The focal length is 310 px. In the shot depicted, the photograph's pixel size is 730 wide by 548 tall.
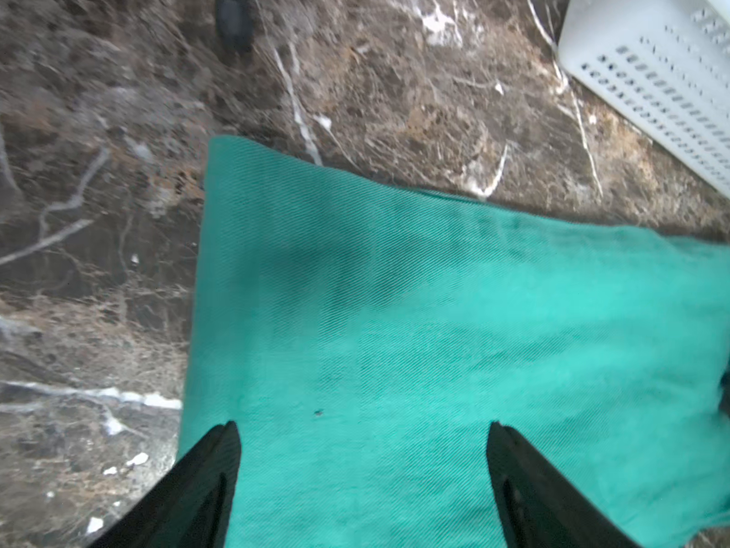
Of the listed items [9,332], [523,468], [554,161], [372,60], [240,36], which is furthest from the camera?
[554,161]

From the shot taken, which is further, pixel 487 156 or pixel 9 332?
pixel 487 156

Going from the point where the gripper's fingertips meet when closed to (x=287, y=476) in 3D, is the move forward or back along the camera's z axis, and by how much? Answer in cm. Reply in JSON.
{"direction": "forward", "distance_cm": 6.7}

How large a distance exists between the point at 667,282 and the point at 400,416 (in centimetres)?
24.6

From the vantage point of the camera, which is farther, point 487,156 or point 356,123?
point 487,156

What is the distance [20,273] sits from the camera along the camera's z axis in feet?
0.474

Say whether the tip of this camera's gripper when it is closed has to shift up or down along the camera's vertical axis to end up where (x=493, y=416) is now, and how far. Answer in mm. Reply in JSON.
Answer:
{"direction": "down", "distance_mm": 32}

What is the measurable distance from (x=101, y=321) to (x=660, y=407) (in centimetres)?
38.1

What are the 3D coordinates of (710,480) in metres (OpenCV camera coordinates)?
(0.302, 0.168, 0.265)

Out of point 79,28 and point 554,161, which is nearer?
point 79,28

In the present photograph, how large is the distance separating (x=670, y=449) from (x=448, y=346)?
0.230 m

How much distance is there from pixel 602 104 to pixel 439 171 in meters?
0.184

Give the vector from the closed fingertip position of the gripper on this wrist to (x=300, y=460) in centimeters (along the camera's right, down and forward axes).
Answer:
(-3.5, 4.3, 6.7)

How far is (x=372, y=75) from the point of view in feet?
0.652

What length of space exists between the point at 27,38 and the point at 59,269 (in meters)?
0.104

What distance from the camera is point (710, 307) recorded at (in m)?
0.263

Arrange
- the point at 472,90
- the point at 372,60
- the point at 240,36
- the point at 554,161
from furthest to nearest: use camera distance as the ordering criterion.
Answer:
1. the point at 554,161
2. the point at 472,90
3. the point at 372,60
4. the point at 240,36

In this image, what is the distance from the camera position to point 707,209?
0.311 m

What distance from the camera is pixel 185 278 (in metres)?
0.165

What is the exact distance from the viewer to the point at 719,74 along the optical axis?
0.183 meters

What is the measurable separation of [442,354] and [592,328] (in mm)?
127

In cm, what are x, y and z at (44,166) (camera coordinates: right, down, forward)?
(-15.3, -4.8, 14.8)

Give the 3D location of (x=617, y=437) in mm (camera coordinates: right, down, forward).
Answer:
(186, 112, 224)

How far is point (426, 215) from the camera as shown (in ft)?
0.622

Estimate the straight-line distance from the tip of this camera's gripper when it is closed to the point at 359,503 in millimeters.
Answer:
94

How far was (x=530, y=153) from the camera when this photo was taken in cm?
23.9

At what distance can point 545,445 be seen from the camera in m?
0.201
